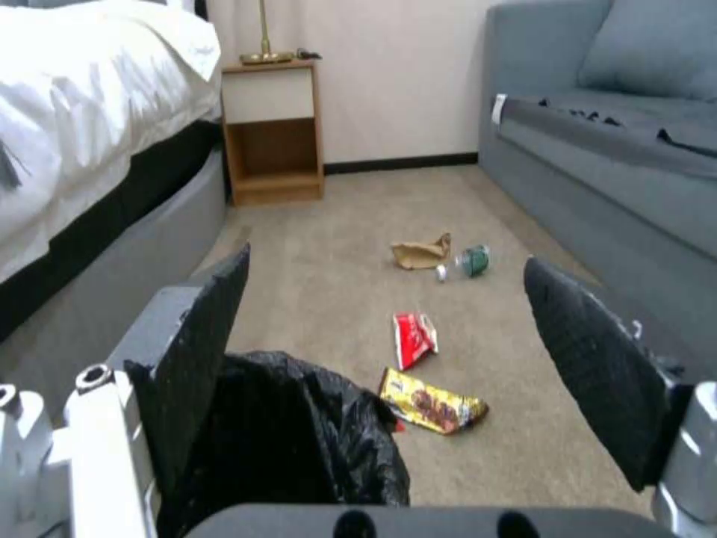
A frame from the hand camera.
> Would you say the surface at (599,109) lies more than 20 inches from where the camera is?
Yes
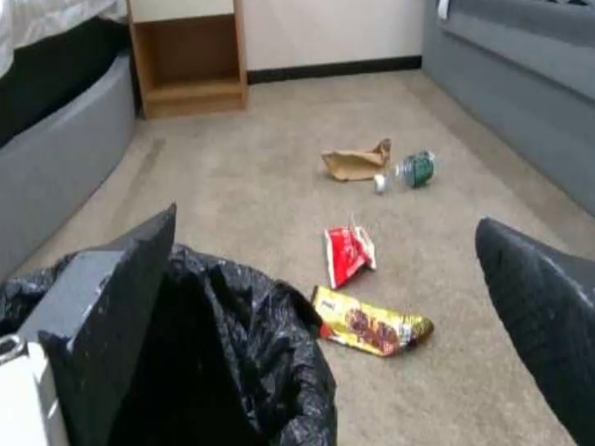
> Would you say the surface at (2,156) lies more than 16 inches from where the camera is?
Yes
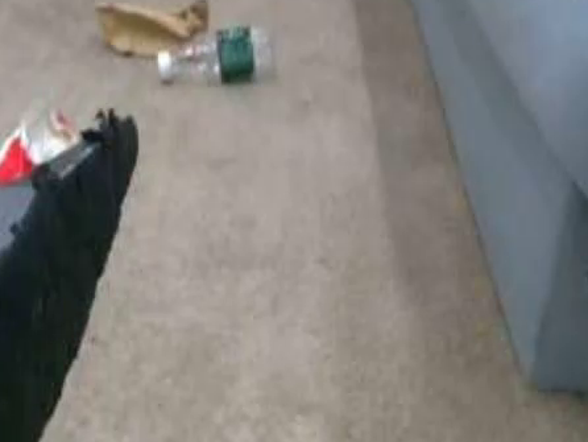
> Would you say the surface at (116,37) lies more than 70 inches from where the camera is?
No
